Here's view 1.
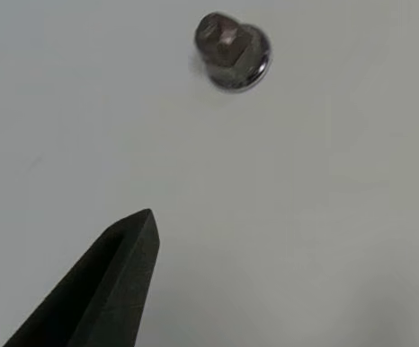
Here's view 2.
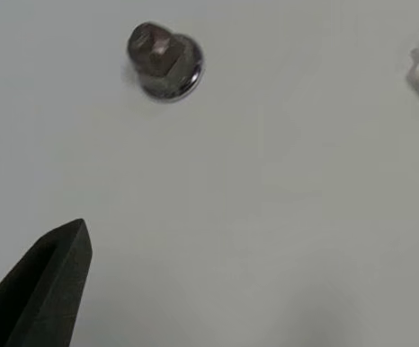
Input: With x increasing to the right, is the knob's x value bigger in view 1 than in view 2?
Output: Yes.
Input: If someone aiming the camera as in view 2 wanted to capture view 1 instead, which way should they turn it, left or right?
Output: Left.
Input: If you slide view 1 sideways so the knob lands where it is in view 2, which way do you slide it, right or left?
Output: Left.
